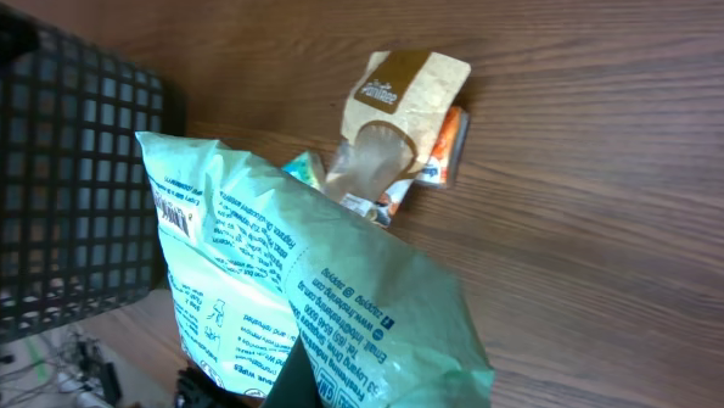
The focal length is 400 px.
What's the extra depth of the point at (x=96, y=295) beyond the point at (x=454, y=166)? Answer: about 126 millimetres
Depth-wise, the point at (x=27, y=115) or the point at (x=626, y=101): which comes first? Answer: the point at (x=626, y=101)
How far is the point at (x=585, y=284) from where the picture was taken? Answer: about 334 millimetres
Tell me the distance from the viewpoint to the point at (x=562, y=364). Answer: about 342 millimetres
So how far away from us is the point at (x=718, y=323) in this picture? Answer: about 290 millimetres
